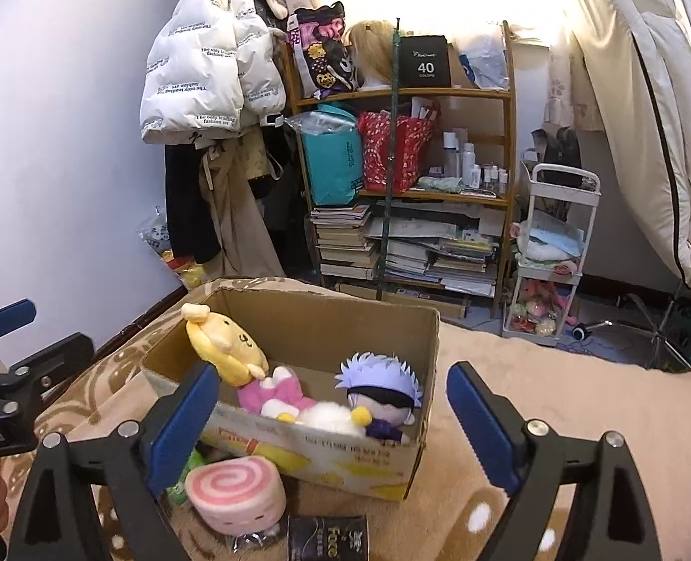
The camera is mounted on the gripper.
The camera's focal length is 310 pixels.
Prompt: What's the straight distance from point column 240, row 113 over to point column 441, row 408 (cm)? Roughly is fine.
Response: 90 centimetres

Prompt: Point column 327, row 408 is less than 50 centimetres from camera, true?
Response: Yep

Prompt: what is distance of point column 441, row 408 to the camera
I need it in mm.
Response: 295 millimetres

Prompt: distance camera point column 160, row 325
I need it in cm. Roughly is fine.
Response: 48 centimetres

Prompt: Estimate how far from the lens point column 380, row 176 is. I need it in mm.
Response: 901 millimetres

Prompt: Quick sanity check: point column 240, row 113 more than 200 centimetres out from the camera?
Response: Nope

